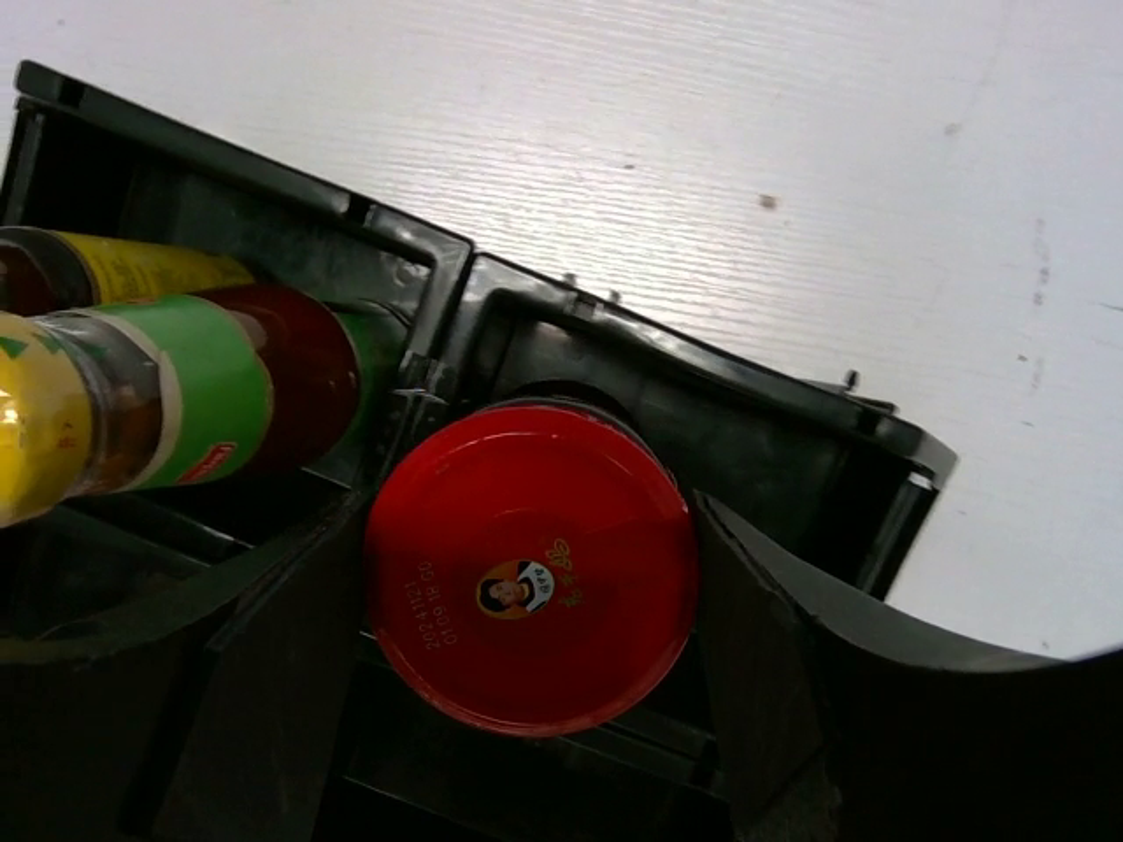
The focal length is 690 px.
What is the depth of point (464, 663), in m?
0.133
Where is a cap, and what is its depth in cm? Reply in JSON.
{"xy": [532, 553], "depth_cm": 13.0}
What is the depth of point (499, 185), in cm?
27.0
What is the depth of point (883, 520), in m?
0.238
